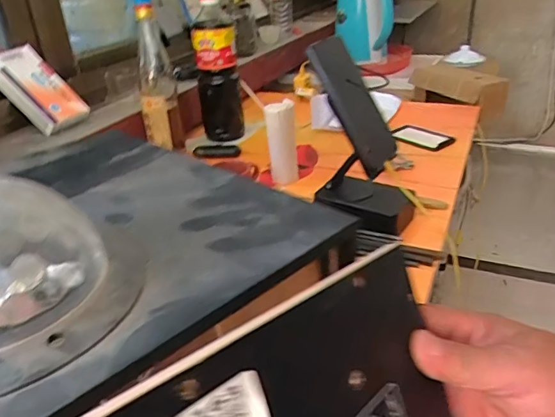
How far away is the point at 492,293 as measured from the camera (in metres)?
1.272

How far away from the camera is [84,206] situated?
12.35 inches

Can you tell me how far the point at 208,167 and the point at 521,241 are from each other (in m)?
1.387

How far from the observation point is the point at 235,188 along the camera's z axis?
0.320 metres

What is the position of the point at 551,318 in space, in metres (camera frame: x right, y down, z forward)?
(0.688, 0.275, 1.212)

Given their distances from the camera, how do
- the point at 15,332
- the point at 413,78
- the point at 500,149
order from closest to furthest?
the point at 15,332
the point at 413,78
the point at 500,149

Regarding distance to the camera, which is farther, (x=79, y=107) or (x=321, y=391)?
(x=79, y=107)

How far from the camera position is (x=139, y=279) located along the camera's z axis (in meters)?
0.236

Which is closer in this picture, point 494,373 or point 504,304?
point 494,373

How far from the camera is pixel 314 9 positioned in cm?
157.6

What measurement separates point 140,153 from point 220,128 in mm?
547

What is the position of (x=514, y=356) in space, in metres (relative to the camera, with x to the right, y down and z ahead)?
(0.125, 0.078, 0.254)

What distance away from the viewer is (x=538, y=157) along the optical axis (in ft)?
6.033

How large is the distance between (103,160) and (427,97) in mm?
884

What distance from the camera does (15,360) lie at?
0.186m

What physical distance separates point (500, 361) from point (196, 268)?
166mm

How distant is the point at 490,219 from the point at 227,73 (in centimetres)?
101.4

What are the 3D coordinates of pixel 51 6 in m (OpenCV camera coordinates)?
(-0.369, -0.329, 0.788)

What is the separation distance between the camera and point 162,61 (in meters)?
0.773

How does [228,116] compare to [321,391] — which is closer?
[321,391]

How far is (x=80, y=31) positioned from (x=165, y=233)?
3.519 feet

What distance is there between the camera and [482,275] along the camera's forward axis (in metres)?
1.317

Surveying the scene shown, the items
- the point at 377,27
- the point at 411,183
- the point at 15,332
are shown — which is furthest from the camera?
the point at 377,27
